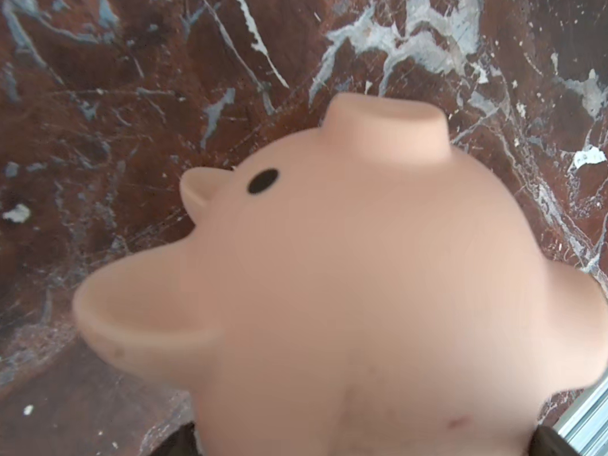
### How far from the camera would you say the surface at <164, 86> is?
~135 millimetres

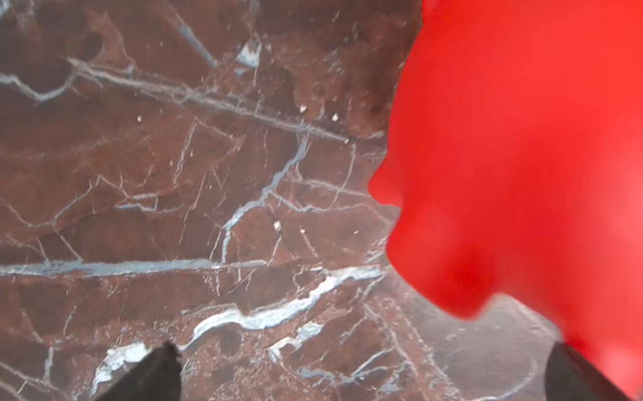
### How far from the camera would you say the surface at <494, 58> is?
~76 millimetres

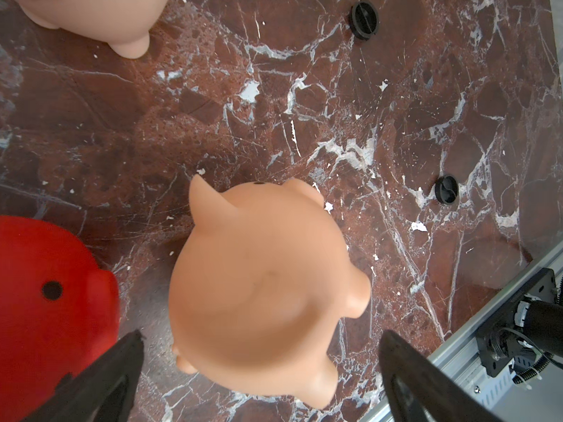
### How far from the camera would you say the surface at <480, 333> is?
~355 millimetres

